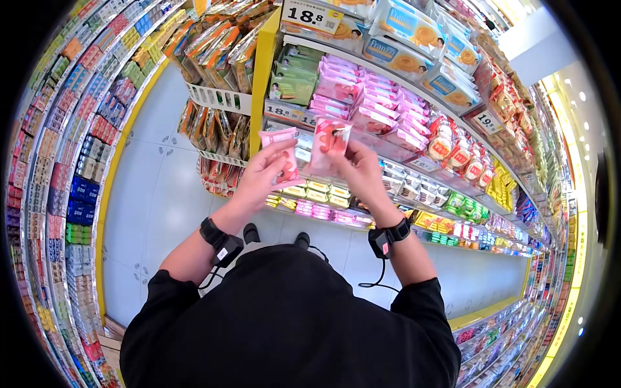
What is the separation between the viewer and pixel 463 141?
48.6 centimetres

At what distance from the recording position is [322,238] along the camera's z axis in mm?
1672

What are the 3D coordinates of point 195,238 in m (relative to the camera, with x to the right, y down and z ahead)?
(-0.213, 0.075, 0.329)

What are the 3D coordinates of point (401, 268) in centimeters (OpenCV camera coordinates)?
(20.5, 15.2, 38.3)

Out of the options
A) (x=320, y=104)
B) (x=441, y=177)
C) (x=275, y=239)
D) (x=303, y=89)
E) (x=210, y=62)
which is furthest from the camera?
(x=275, y=239)

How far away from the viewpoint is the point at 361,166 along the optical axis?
1.101 feet

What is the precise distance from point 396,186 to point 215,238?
2.127 ft

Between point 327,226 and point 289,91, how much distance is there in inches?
53.49

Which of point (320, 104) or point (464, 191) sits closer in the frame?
point (320, 104)

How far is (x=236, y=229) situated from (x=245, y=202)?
5.5 cm

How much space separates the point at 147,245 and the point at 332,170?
203.0cm

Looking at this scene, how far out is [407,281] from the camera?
1.256ft

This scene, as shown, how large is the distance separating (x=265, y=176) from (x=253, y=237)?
1.27 meters

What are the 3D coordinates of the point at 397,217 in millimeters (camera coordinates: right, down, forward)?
(167, 34, 346)

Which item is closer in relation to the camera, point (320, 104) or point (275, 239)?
point (320, 104)

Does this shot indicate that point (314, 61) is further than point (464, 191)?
No

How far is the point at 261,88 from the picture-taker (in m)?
0.38

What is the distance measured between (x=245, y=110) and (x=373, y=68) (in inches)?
13.07

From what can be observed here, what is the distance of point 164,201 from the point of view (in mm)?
1768

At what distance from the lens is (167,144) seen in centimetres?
145.3

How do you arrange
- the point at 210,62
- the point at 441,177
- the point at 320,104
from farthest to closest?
the point at 441,177, the point at 320,104, the point at 210,62

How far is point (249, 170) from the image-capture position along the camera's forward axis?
13.62 inches

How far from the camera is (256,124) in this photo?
1.623 feet
